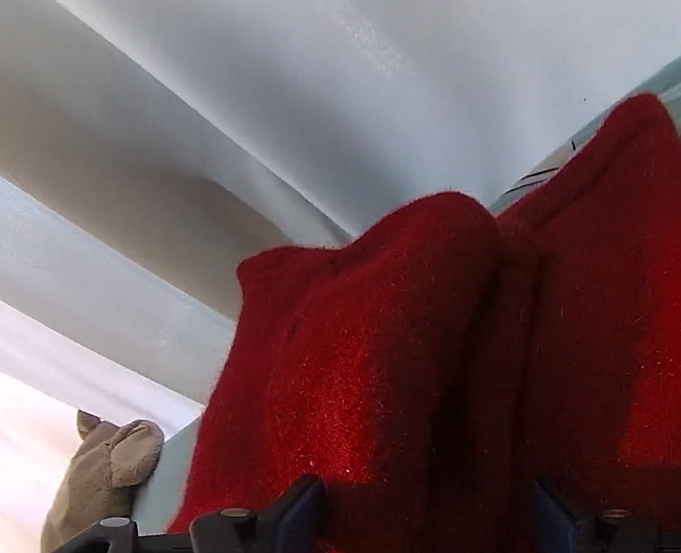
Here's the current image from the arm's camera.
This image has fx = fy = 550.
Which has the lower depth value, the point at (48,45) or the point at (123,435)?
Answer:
point at (48,45)
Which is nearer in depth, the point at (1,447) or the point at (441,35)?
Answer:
point at (441,35)
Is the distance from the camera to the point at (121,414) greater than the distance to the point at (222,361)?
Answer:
Yes.
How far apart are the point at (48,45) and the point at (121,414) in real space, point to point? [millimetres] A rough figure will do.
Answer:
547
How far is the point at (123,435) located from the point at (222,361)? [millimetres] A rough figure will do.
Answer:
235
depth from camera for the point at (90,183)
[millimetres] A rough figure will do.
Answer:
417
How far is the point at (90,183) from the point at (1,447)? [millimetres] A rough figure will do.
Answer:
589
